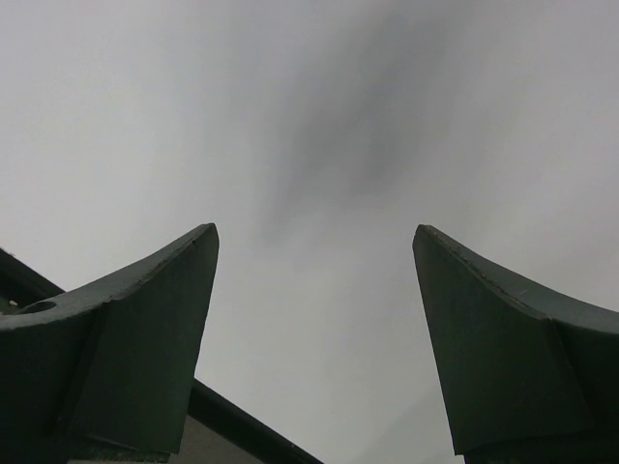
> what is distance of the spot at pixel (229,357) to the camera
About 269 millimeters from the camera.
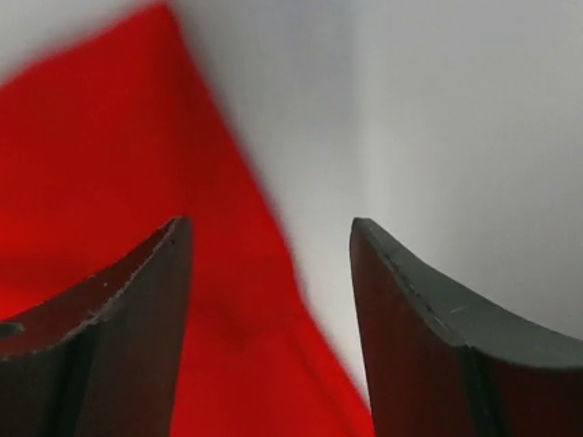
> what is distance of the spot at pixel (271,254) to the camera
About 200 millimeters from the camera.
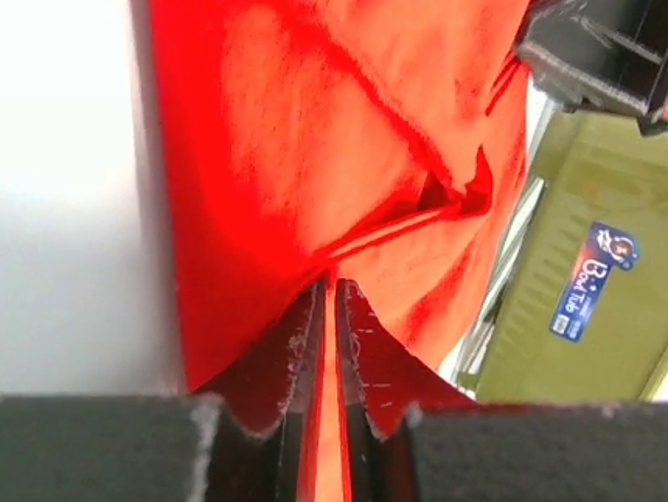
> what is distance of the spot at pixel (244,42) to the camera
About 95 millimeters from the camera.
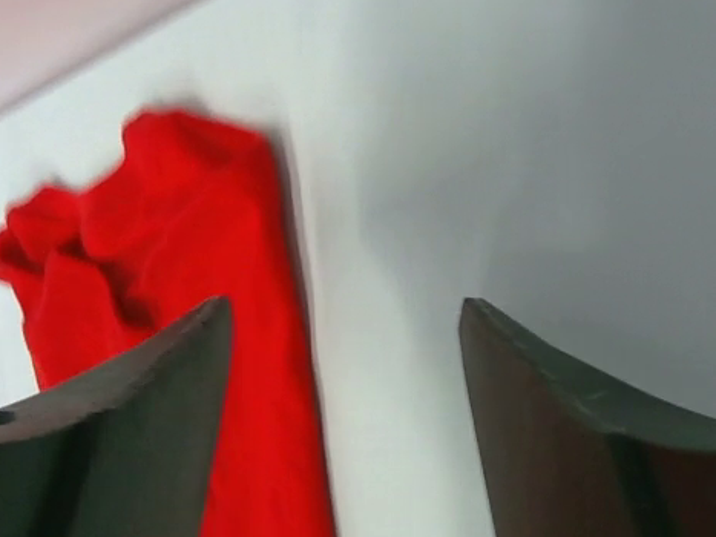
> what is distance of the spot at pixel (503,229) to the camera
About 161 millimeters from the camera.
